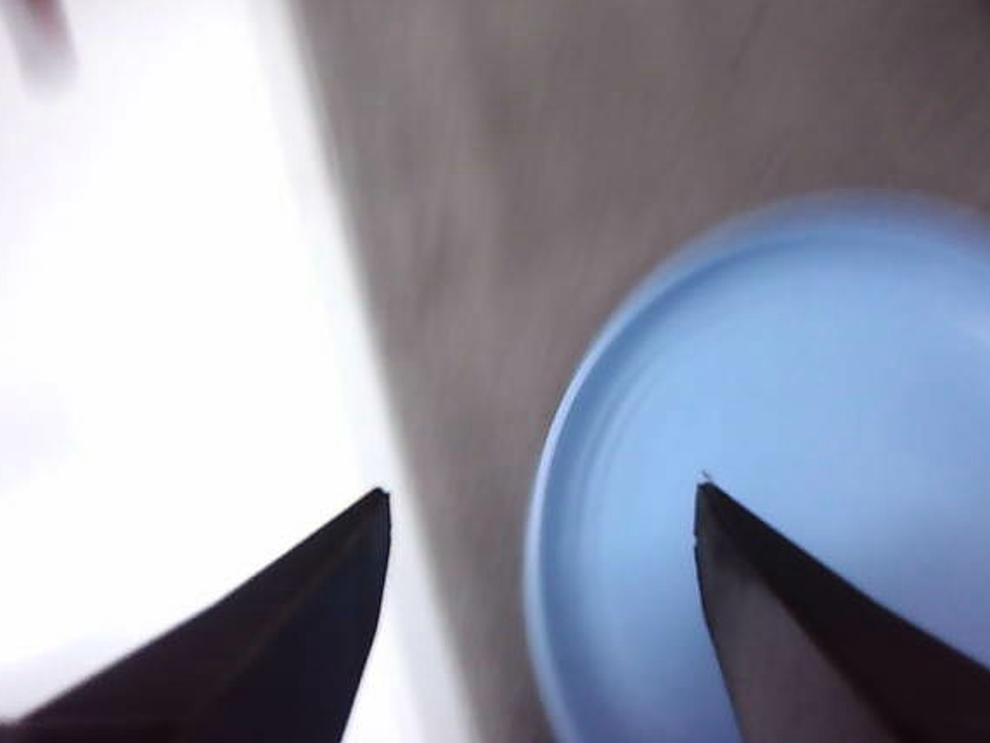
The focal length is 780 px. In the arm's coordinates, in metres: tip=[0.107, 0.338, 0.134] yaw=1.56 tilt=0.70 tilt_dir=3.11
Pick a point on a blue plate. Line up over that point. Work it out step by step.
Blue plate: pixel (864, 361)
Spot straight below the gripper: (536, 543)
Error right in the picture ≈ 0.102 m
Error up in the picture ≈ 0.057 m
Picture right, in the arm's axes = (cos(yaw), sin(yaw)) = (cos(1.56), sin(1.56)) = (0.011, 1.000)
Picture up, in the arm's axes = (-sin(yaw), cos(yaw)) = (-1.000, 0.011)
Move = error right × picture right + error up × picture up = 0.102 × (0.011, 1.000) + 0.057 × (-1.000, 0.011) = (-0.056, 0.103) m
Goal = tip + move = (0.107, 0.338) + (-0.056, 0.103) = (0.051, 0.441) m
Distance to move = √((-0.056)² + 0.103²) = 0.117 m
Lined up before moving (within 0.02 m)? 0.117 ≥ 0.02, so no
